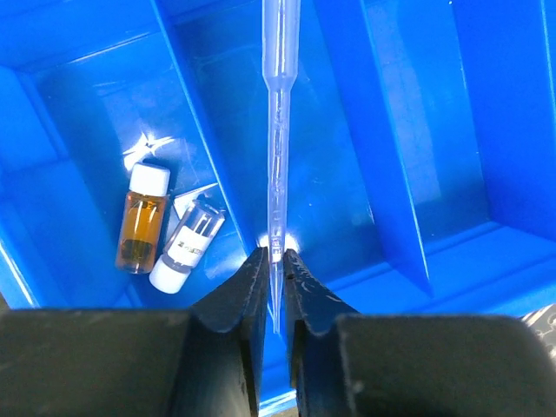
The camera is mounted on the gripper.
Does aligning the hand with the white plastic lid at (149, 180) involve moving right? Write 1 for yes and 0 for no. 0
Tell me if the tool tip is pointed at the plastic pipette at (281, 13) with no more than 4 centimetres of miss. Write 1 for yes and 0 for no. 0
aligned with the blue bin at (122, 67) within 5 centimetres? Write 1 for yes and 0 for no. 0
How far does the arm still need to advance before the fingertips are even with the blue bin at (122, 67)? I need it in centimeters. Approx. 9.9 centimetres.
